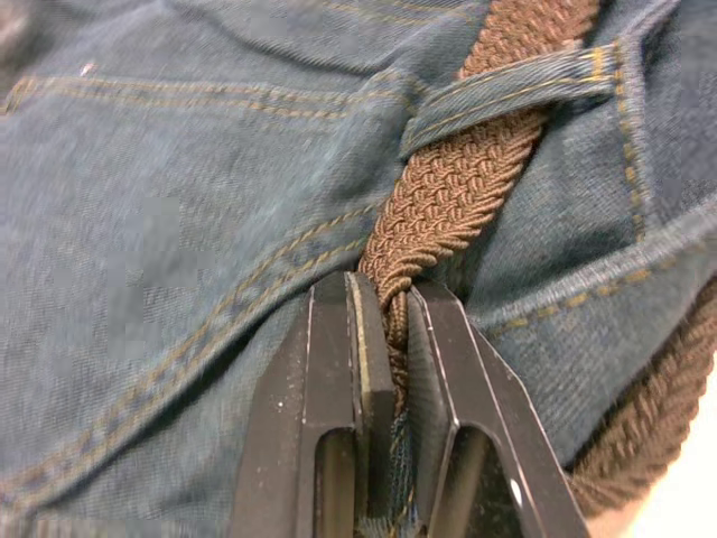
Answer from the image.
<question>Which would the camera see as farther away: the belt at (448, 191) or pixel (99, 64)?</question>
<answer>Pixel (99, 64).</answer>
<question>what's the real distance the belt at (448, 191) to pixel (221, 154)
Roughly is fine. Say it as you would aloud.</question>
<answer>Seven centimetres.</answer>
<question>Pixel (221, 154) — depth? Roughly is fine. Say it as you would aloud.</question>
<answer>Thirteen centimetres.</answer>
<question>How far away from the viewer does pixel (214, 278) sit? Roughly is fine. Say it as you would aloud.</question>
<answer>Eleven centimetres.</answer>
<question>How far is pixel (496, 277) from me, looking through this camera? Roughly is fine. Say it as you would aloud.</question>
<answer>Ten centimetres.</answer>
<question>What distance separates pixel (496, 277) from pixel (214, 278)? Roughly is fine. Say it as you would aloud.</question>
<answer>Seven centimetres.</answer>
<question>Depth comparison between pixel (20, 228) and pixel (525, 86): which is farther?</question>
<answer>Pixel (20, 228).</answer>
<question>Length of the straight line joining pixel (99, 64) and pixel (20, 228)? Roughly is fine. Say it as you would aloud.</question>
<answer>Seven centimetres.</answer>
